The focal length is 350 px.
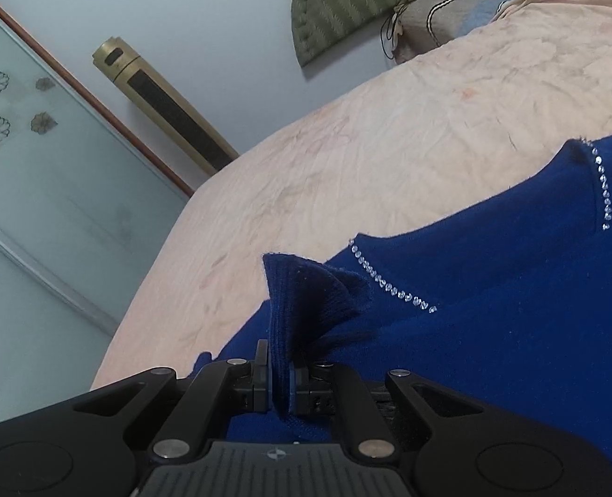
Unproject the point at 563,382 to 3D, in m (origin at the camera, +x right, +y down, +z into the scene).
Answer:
(0.117, 0.057, 0.116)

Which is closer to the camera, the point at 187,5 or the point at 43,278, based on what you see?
the point at 43,278

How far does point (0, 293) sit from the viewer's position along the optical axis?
61.3cm

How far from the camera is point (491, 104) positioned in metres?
0.297

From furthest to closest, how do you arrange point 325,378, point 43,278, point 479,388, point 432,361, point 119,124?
point 119,124 > point 43,278 > point 432,361 > point 479,388 > point 325,378

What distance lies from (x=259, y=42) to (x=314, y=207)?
1.060 meters

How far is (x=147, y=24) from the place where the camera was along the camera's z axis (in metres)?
1.036

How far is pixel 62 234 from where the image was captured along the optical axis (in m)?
0.845

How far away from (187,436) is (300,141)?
0.521 meters

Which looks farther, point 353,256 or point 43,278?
point 43,278

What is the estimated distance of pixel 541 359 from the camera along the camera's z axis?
0.131m

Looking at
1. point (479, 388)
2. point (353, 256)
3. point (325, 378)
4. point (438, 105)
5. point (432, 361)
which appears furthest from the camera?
point (438, 105)

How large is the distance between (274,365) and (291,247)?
24.8cm

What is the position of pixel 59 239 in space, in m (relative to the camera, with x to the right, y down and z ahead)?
(-0.711, -0.035, 0.827)

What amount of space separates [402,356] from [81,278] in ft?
3.131

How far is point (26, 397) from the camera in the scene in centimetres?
56.4

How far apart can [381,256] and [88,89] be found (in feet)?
4.901

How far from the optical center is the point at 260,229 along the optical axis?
416 mm

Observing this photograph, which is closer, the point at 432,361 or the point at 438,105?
the point at 432,361

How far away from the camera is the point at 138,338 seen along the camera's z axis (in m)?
0.432

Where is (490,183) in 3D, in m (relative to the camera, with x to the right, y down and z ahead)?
(0.143, -0.051, 0.240)

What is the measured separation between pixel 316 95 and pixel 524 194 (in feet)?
3.947

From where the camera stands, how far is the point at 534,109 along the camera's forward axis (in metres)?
0.253
